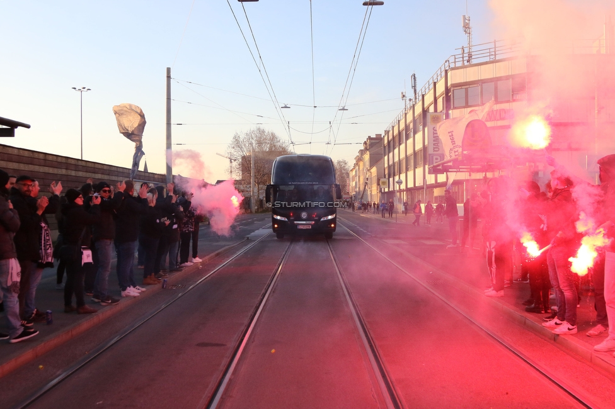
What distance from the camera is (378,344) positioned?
5.36 meters

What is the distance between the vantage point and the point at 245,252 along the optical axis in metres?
15.7

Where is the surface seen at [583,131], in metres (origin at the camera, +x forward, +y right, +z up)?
(10.62, 6.37, 1.68)

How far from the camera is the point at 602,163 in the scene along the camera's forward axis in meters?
4.78

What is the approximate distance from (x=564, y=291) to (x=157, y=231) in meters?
6.83

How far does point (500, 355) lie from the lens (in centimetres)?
490

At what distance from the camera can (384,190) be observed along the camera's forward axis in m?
78.4

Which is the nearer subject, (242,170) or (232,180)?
(232,180)

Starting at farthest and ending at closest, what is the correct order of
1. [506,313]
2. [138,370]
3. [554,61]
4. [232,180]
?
[232,180], [554,61], [506,313], [138,370]

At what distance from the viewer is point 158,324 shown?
6270mm

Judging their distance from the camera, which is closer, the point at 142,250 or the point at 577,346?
the point at 577,346

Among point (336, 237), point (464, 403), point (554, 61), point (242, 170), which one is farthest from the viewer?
point (242, 170)

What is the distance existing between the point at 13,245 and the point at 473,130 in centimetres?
1057

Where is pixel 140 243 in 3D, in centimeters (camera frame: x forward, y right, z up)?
(943, -343, -81)

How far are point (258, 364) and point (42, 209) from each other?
3.47 m

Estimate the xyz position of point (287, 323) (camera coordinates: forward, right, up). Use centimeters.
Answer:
(630, -27, -164)

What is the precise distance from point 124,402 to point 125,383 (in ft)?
1.46

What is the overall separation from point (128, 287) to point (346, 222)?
32.2m

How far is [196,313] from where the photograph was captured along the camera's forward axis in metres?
6.94

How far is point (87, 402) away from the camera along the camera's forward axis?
377cm

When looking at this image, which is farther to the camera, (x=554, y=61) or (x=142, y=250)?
(x=142, y=250)

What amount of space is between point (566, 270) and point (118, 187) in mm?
6543

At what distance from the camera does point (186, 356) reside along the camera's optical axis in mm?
4926
